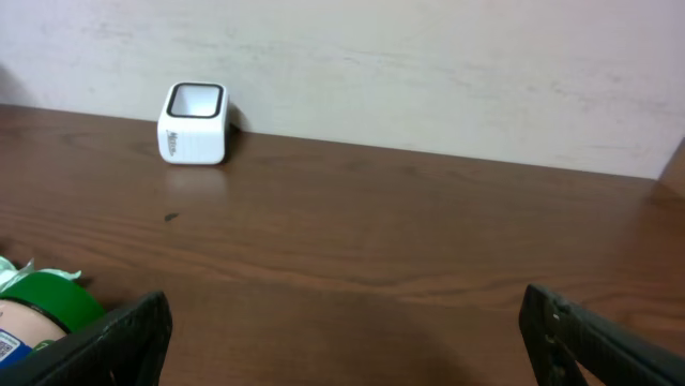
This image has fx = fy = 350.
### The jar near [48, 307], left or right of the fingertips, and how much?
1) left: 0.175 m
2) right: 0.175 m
1)

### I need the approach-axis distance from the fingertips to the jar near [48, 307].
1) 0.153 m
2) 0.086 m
2)

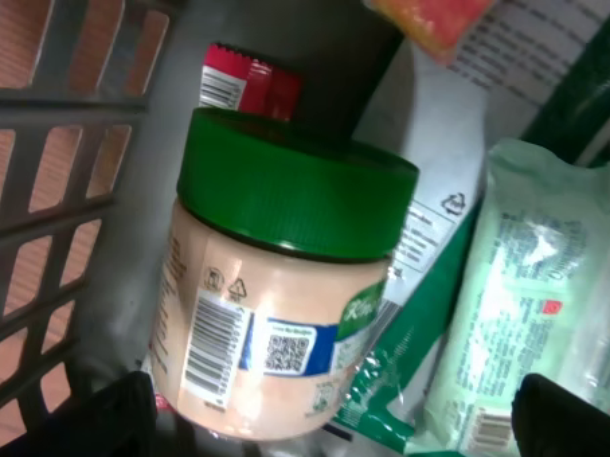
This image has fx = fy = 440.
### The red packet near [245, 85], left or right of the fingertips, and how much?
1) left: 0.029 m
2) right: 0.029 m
1)

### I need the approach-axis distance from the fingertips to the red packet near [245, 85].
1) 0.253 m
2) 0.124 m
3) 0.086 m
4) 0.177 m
3)

